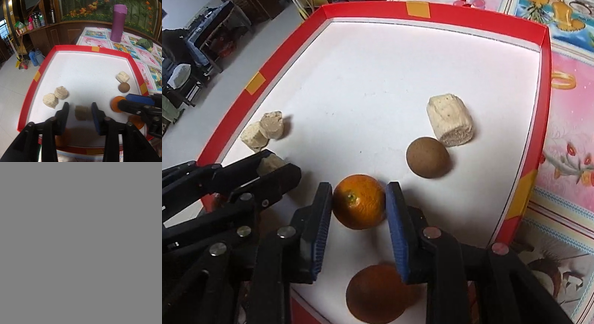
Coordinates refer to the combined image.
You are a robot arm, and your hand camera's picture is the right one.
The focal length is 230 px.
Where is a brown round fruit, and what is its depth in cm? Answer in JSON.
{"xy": [428, 162], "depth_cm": 11.8}
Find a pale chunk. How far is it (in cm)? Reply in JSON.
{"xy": [450, 121], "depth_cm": 11.9}
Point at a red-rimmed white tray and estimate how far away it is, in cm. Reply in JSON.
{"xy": [543, 96], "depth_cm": 10.6}
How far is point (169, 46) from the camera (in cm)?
219.8
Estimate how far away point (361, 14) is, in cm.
23.8
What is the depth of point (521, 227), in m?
0.096
